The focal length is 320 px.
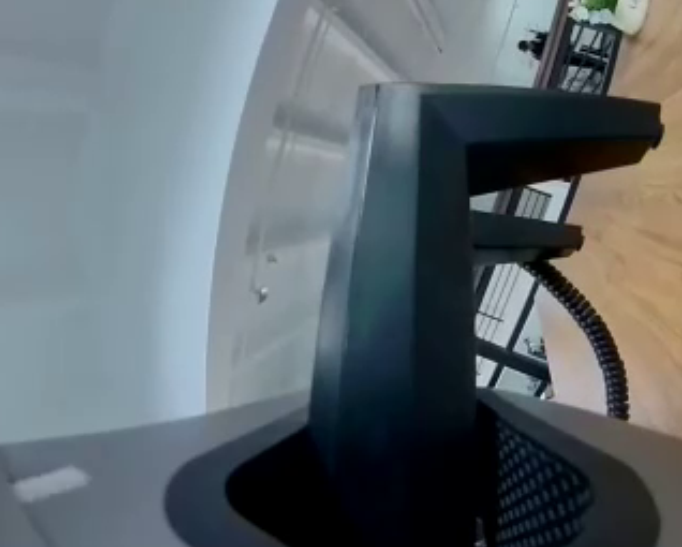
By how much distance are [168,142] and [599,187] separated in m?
1.991

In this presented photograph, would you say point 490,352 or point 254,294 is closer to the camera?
point 490,352

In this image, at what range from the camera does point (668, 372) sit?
200mm

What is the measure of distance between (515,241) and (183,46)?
208.9cm

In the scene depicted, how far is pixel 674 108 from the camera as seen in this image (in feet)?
0.898

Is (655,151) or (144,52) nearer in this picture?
(655,151)

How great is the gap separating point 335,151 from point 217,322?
3.727 m

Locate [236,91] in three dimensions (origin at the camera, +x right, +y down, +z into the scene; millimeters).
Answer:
(-523, -840, 1400)

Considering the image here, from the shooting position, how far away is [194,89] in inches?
60.28

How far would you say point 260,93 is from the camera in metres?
1.421

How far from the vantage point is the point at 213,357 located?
1.959 m

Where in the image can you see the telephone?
(410,245)

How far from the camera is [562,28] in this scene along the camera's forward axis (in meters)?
0.730

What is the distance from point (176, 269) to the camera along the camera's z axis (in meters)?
1.845

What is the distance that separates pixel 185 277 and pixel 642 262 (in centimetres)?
197.6

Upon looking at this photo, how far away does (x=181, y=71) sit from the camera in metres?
1.554

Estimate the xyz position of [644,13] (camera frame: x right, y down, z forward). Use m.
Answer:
(0.699, -0.618, 0.406)

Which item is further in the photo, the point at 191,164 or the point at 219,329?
the point at 219,329
